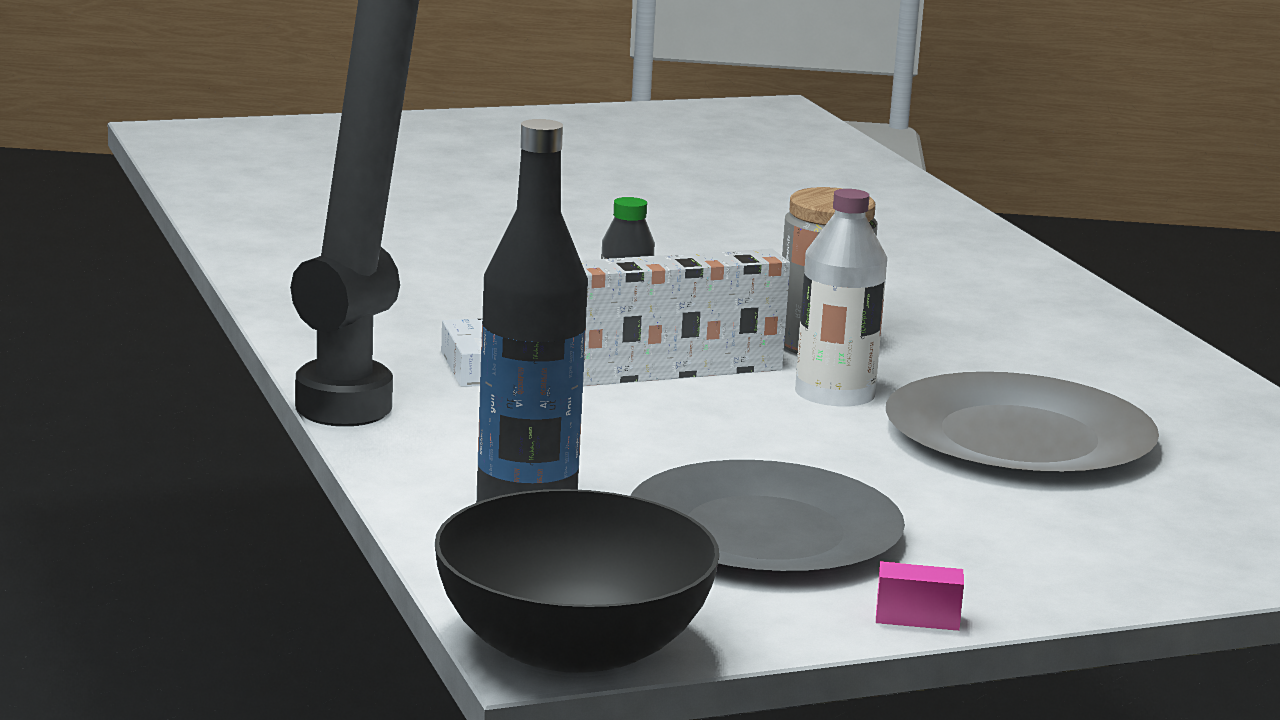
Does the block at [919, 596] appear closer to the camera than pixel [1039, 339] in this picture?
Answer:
Yes.
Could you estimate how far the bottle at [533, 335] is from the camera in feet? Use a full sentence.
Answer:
The bottle at [533, 335] appears at a camera distance of 6.0 feet.
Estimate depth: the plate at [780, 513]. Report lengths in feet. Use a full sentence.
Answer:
The picture puts the plate at [780, 513] at a depth of 6.3 feet.
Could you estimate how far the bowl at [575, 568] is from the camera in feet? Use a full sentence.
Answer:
Seen from the camera, the bowl at [575, 568] lies at a depth of 5.8 feet.
